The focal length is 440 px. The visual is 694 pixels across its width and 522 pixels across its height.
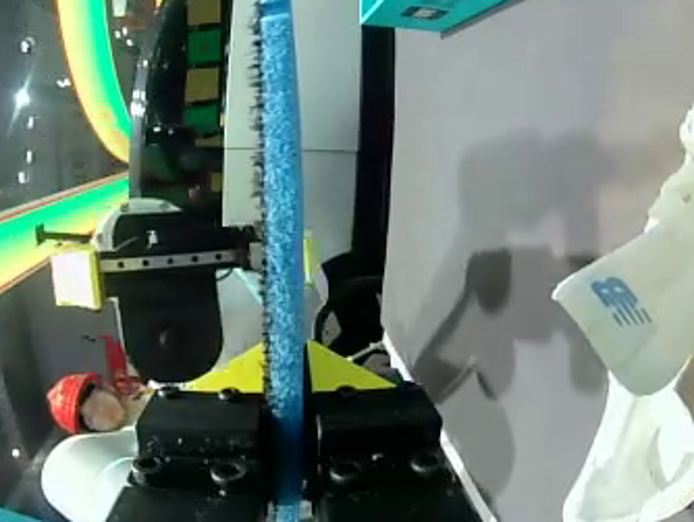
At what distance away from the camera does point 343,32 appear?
7.941 ft

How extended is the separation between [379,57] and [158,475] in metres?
2.746

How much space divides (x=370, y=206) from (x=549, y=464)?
95.22 inches

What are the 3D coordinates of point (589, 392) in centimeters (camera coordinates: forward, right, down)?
(34.6, 22.1, 12.6)

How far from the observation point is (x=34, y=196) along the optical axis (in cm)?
540.3

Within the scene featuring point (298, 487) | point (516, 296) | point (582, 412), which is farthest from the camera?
point (516, 296)

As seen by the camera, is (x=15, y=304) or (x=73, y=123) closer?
(x=15, y=304)

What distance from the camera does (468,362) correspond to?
0.604 m

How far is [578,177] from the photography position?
0.364 meters

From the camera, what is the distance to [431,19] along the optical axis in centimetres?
55.2

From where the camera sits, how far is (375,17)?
562mm

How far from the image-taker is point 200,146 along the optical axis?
263.3 cm

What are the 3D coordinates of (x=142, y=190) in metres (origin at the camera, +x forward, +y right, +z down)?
(2.580, -1.306, -0.428)

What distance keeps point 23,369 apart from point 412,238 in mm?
6326

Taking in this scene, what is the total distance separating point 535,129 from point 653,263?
1.068 feet

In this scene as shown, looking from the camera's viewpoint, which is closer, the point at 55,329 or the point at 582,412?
the point at 582,412

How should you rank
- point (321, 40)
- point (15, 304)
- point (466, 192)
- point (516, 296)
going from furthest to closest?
1. point (15, 304)
2. point (321, 40)
3. point (466, 192)
4. point (516, 296)

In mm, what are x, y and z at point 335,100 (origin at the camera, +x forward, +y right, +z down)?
(2524, -58, -956)

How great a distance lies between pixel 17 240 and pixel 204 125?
430.6 centimetres

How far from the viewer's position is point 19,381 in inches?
187.53

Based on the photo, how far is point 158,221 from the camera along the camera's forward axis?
9.91 inches

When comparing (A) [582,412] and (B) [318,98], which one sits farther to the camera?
(B) [318,98]

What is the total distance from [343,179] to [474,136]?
2152 mm
